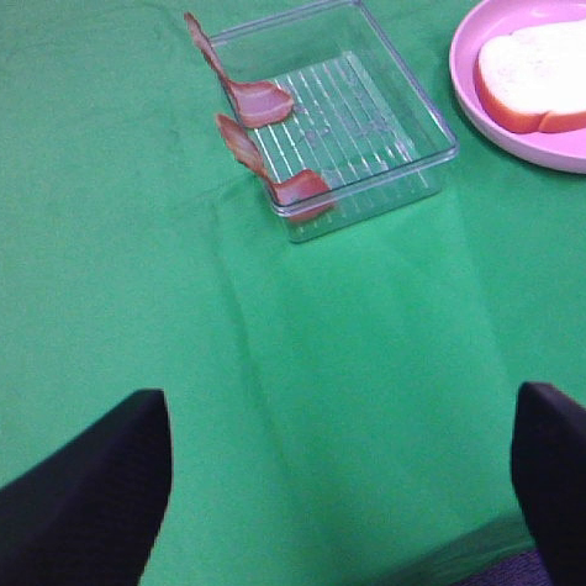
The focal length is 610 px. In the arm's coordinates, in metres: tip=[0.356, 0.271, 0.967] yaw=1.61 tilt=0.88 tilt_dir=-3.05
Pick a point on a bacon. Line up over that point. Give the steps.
Bacon: at (263, 104)
Spot straight below the gripper: (357, 546)
Gap right in the image: about -0.073 m
Gap up in the image: about 0.334 m
Image right, in the arm's axes = (cos(yaw), sin(yaw)) = (cos(1.61), sin(1.61)) = (-0.039, 0.999)
Image up, in the arm's axes = (-sin(yaw), cos(yaw)) = (-0.999, -0.039)
Move = gap right * image right + gap up * image up = -0.073 * (-0.039, 0.999) + 0.334 * (-0.999, -0.039) = (-0.331, -0.086) m
Goal = tip + move = (0.356, 0.271) + (-0.331, -0.086) = (0.025, 0.185) m
Length of the move = sqrt((-0.331)^2 + (-0.086)^2) = 0.342 m
Already lined up (within 0.02 m)? 0.342 >= 0.02, so no
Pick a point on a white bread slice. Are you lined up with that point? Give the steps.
White bread slice: at (557, 77)
Spot straight below the gripper: (357, 546)
Gap right in the image: about 0.158 m
Gap up in the image: about 0.325 m
Image right, in the arm's axes = (cos(yaw), sin(yaw)) = (cos(1.61), sin(1.61)) = (-0.039, 0.999)
Image up, in the arm's axes = (-sin(yaw), cos(yaw)) = (-0.999, -0.039)
Move = gap right * image right + gap up * image up = 0.158 * (-0.039, 0.999) + 0.325 * (-0.999, -0.039) = (-0.331, 0.145) m
Goal = tip + move = (0.356, 0.271) + (-0.331, 0.145) = (0.025, 0.416) m
Length of the move = sqrt((-0.331)^2 + 0.145^2) = 0.361 m
Lined up (within 0.02 m)? 0.361 >= 0.02, so no
